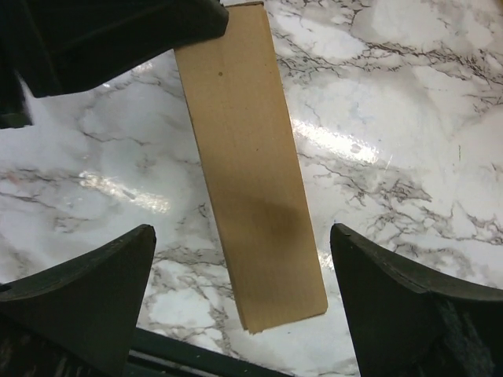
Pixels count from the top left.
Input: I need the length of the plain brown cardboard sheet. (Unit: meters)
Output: 0.159
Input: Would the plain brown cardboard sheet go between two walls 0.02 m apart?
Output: no
